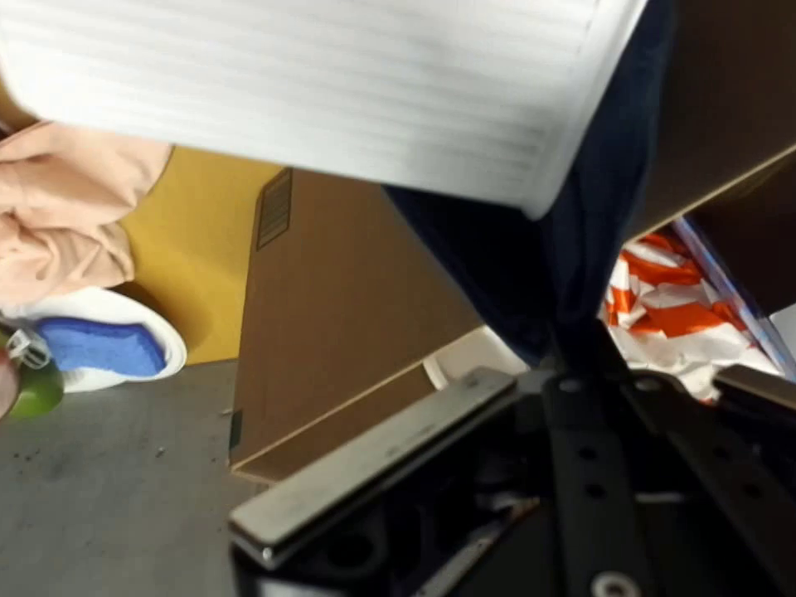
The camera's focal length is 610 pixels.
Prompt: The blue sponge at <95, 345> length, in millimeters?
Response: 111 millimeters.

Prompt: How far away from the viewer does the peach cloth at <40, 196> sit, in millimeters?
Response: 450 millimeters.

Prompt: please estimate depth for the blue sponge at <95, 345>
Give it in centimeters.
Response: 60.7 centimeters.

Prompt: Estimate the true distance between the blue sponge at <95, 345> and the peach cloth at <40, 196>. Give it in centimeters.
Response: 20.7 centimeters.

